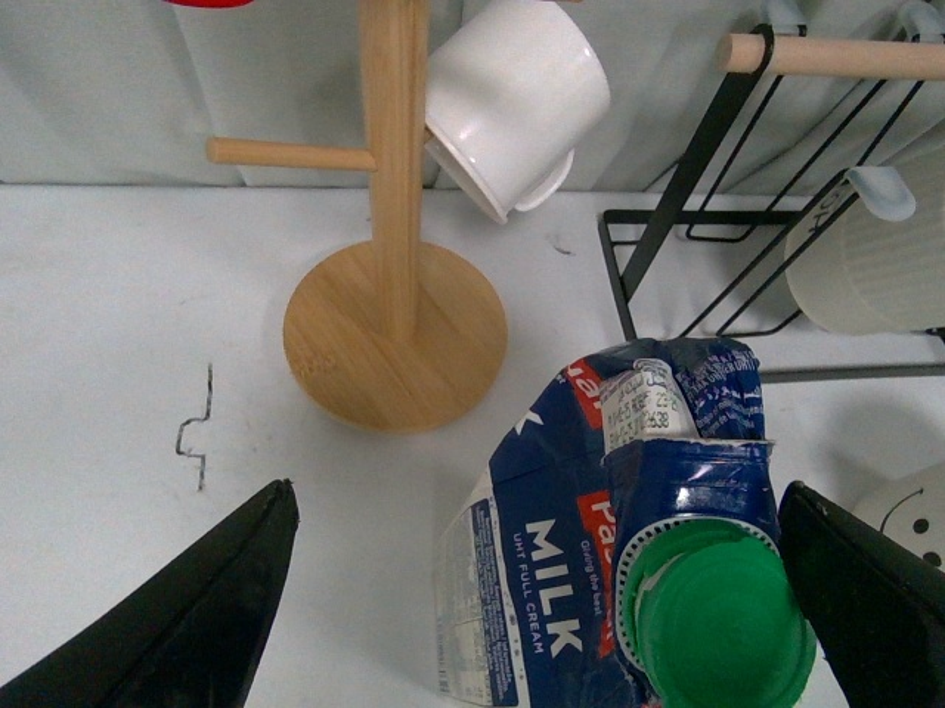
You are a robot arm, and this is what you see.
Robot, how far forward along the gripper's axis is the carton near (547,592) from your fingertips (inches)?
Roughly 1.6 in.

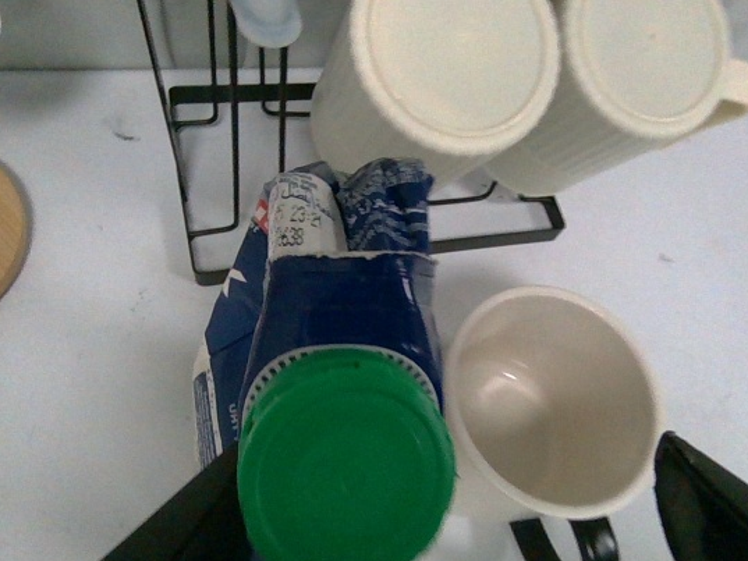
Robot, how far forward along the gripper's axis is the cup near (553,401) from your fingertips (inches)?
Roughly 6.2 in.

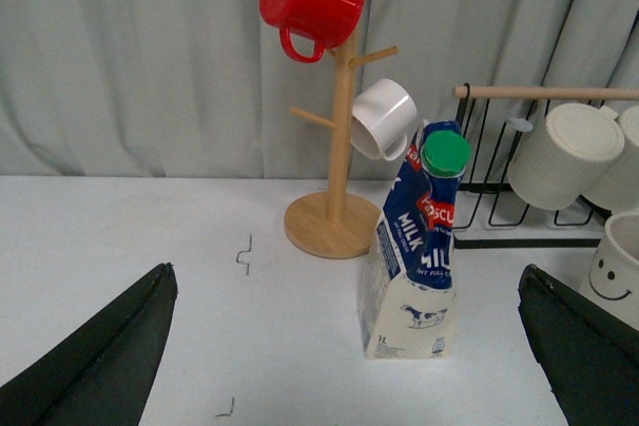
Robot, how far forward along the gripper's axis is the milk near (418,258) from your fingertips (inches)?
Roughly 6.3 in.

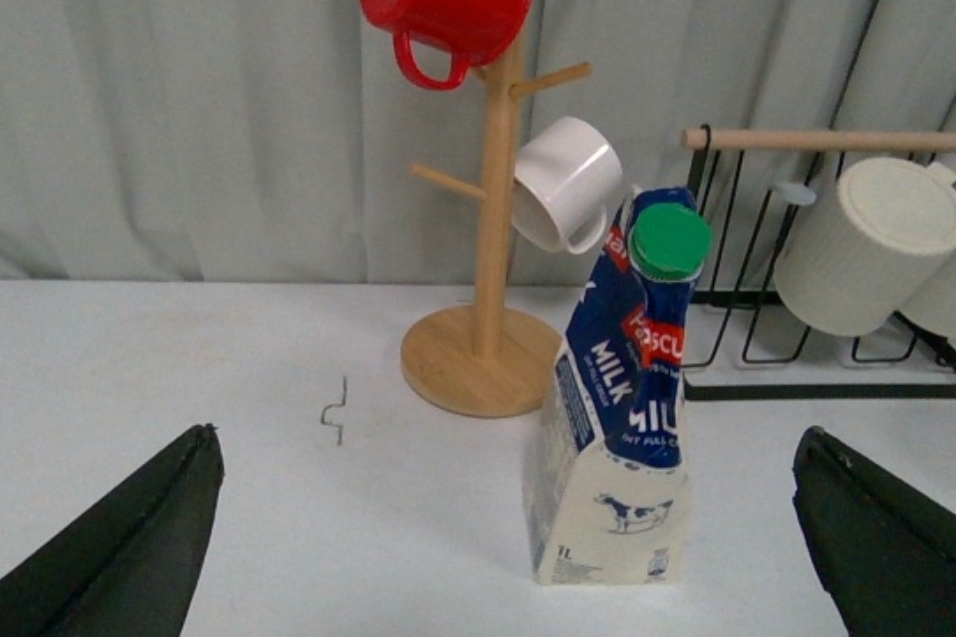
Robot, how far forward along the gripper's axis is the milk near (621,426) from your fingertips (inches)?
Roughly 6.2 in.

